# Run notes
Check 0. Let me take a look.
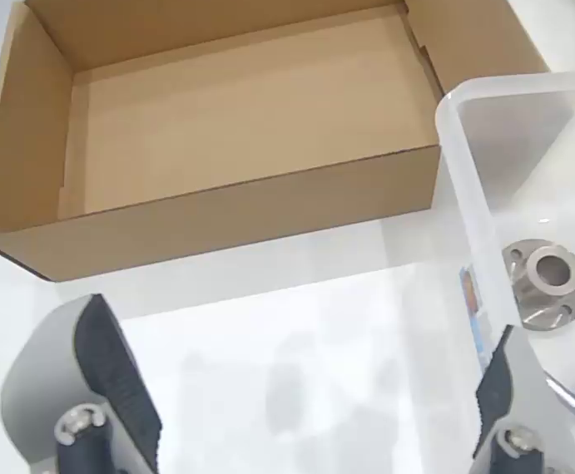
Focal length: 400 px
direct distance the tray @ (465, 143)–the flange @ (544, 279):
11.0 centimetres
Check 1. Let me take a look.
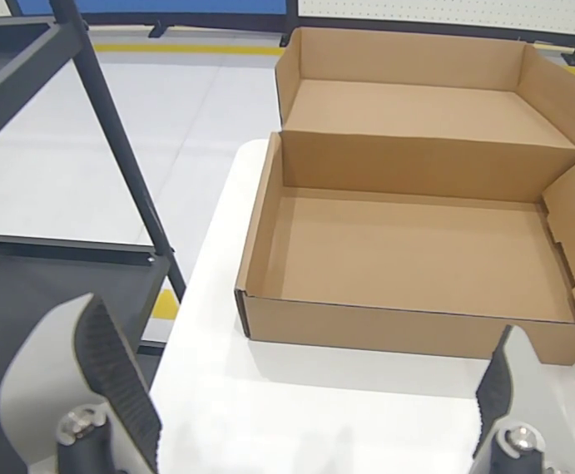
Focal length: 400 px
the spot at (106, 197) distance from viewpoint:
136.7 centimetres
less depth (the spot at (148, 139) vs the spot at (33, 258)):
the spot at (33, 258)
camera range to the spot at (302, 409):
29.1 centimetres
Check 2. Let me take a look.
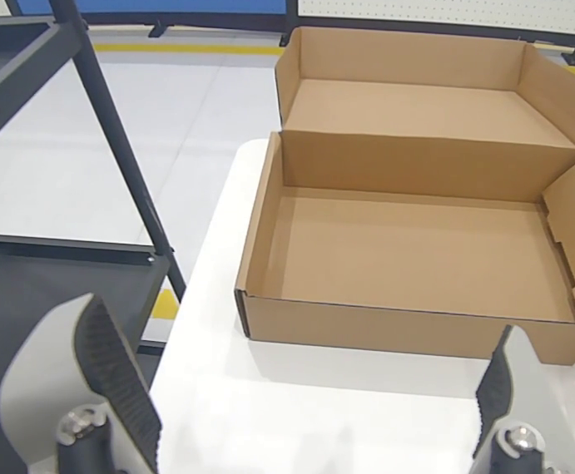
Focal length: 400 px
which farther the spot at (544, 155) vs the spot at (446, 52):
the spot at (446, 52)
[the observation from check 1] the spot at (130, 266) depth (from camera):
66.6 centimetres
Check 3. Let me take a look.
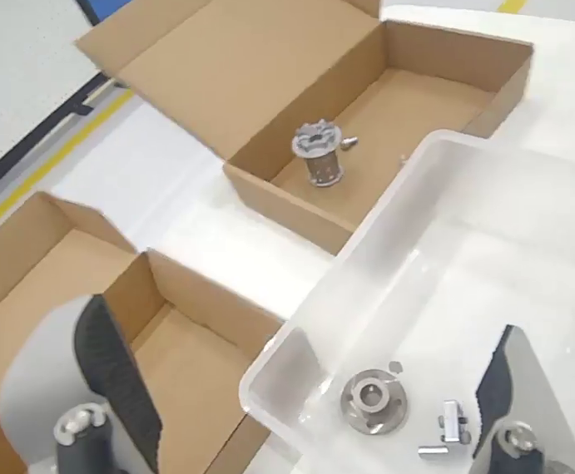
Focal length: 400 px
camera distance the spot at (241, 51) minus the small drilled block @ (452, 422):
27.3 centimetres
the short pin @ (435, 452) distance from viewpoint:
28.9 centimetres
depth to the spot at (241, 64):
56.1 centimetres
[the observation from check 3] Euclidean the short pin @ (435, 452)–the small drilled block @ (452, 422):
2.8 centimetres
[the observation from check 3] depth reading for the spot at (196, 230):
51.0 centimetres
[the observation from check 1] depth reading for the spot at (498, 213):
44.4 centimetres
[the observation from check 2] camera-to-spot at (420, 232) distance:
42.2 centimetres
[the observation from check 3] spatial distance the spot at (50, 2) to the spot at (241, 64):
180.2 centimetres
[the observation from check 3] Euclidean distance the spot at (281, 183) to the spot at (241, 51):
19.1 centimetres
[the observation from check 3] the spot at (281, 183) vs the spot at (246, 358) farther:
the spot at (281, 183)
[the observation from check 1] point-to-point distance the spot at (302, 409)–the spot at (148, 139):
147.8 centimetres
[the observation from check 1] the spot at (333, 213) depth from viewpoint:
44.0 centimetres
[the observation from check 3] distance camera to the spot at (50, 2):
184.8 centimetres
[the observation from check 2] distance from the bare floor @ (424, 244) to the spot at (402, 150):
10.0 centimetres
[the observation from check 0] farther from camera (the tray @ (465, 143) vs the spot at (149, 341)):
the spot at (149, 341)
